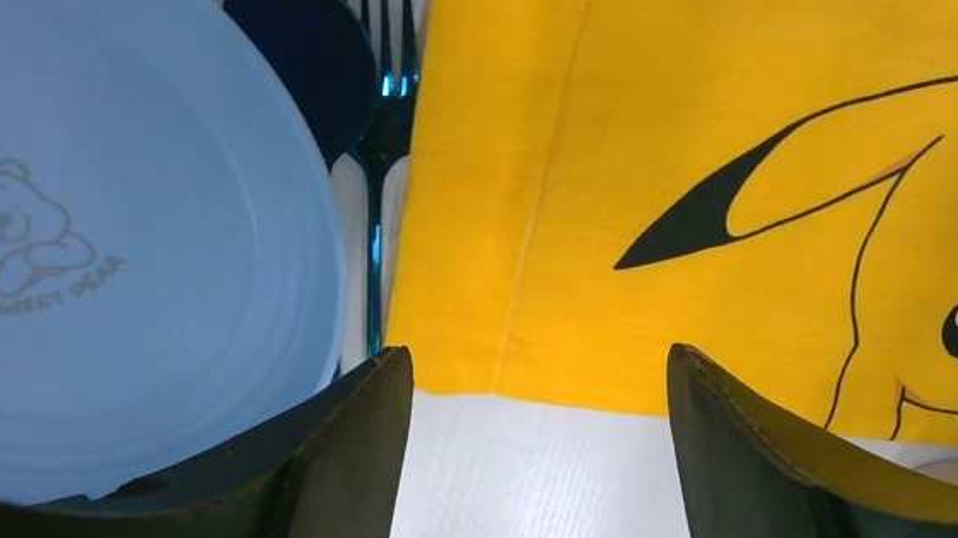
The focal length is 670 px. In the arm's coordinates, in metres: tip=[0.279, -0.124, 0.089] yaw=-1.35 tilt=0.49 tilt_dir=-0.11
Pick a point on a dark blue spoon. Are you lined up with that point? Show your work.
Dark blue spoon: pixel (304, 53)
Where the gripper would land: (500, 243)
Error right in the picture: about -0.052 m
Error up in the picture: about 0.061 m
Picture right, in the arm's axes = (cos(yaw), sin(yaw)) = (cos(-1.35), sin(-1.35)) = (0.219, -0.976)
Picture up, in the arm's axes = (-sin(yaw), cos(yaw)) = (0.976, 0.219)
Move = error right * picture right + error up * picture up = -0.052 * (0.219, -0.976) + 0.061 * (0.976, 0.219) = (0.048, 0.064) m
Goal = tip + move = (0.279, -0.124) + (0.048, 0.064) = (0.327, -0.060) m
Length of the move = sqrt(0.048^2 + 0.064^2) = 0.080 m
Lined up (within 0.02 m)? 0.080 >= 0.02, so no
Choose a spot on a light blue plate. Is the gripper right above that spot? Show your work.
Light blue plate: pixel (134, 205)
Where the gripper would land: (500, 243)
Error right in the picture: about -0.108 m
Error up in the picture: about 0.019 m
Picture right, in the arm's axes = (cos(yaw), sin(yaw)) = (cos(-1.35), sin(-1.35)) = (0.219, -0.976)
Picture up, in the arm's axes = (-sin(yaw), cos(yaw)) = (0.976, 0.219)
Move = error right * picture right + error up * picture up = -0.108 * (0.219, -0.976) + 0.019 * (0.976, 0.219) = (-0.005, 0.110) m
Goal = tip + move = (0.279, -0.124) + (-0.005, 0.110) = (0.274, -0.014) m
Length of the move = sqrt((-0.005)^2 + 0.110^2) = 0.110 m
Lined up (within 0.02 m)? 0.110 >= 0.02, so no
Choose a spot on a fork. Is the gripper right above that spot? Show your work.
Fork: pixel (379, 120)
Where the gripper would land: (500, 243)
Error right in the picture: about -0.034 m
Error up in the picture: about 0.041 m
Picture right, in the arm's axes = (cos(yaw), sin(yaw)) = (cos(-1.35), sin(-1.35)) = (0.219, -0.976)
Picture up, in the arm's axes = (-sin(yaw), cos(yaw)) = (0.976, 0.219)
Move = error right * picture right + error up * picture up = -0.034 * (0.219, -0.976) + 0.041 * (0.976, 0.219) = (0.033, 0.042) m
Goal = tip + move = (0.279, -0.124) + (0.033, 0.042) = (0.312, -0.082) m
Length of the move = sqrt(0.033^2 + 0.042^2) = 0.053 m
Lined up (within 0.02 m)? 0.053 >= 0.02, so no
